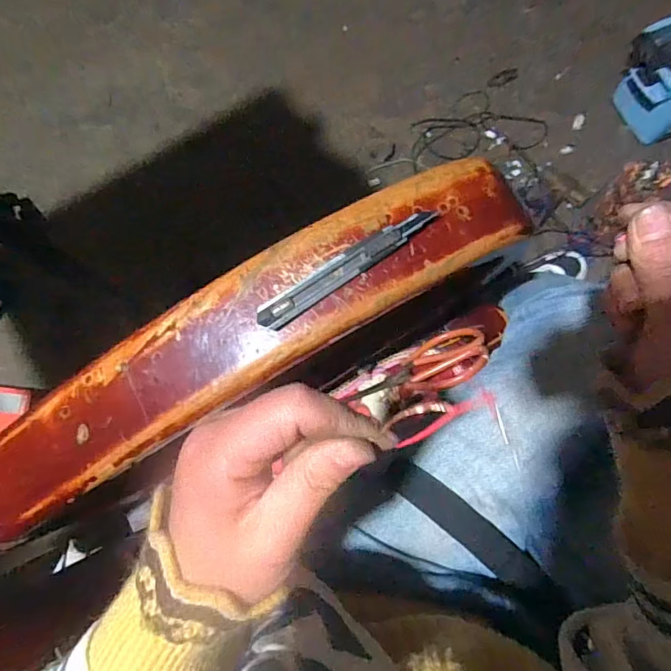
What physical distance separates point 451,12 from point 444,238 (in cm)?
94.4

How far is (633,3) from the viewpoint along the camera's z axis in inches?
40.54

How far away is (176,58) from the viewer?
1049 millimetres

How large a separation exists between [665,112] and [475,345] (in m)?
0.681

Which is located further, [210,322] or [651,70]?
[651,70]

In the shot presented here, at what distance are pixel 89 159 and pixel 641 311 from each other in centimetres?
109.3

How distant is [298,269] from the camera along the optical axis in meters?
0.348

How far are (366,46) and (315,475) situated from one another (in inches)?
43.97

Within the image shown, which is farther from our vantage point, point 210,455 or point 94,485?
point 94,485

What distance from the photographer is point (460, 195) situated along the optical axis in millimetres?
374

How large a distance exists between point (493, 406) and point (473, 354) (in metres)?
0.104

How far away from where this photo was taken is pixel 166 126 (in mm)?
1021

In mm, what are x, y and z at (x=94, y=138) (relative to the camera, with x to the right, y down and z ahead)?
(-519, -425, 1024)

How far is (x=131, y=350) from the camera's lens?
358 mm

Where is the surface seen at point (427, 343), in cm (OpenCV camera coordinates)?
(11.4, 0.9, 59.1)

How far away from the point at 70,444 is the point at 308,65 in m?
0.971

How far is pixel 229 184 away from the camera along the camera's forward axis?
891 millimetres

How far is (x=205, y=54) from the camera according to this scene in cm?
103.6

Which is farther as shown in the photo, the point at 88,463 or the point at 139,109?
the point at 139,109

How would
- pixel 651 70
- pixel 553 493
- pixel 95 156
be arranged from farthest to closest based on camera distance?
pixel 95 156
pixel 651 70
pixel 553 493

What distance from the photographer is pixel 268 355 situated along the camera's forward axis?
34.6 cm

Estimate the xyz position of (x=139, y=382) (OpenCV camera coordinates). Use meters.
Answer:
(-0.146, 0.035, 0.355)

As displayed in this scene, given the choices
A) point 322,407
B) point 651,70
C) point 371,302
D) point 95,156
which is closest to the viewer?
point 322,407
